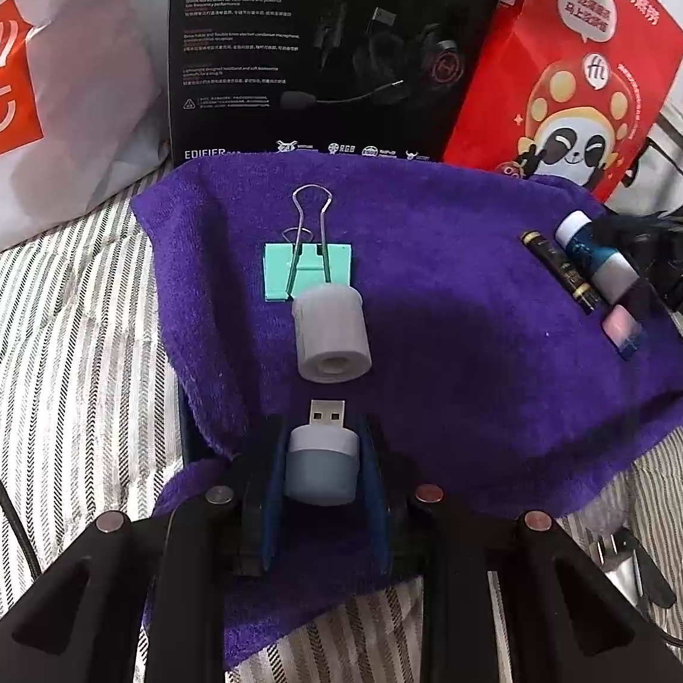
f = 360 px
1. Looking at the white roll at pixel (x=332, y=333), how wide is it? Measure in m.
Best guess: 0.027 m.
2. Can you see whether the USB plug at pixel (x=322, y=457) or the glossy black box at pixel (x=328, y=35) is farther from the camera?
I think the glossy black box.
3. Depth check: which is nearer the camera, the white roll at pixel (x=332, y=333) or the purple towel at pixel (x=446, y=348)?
That's the white roll.
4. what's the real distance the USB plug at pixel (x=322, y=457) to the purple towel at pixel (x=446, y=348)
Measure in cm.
I get 9.7 cm.
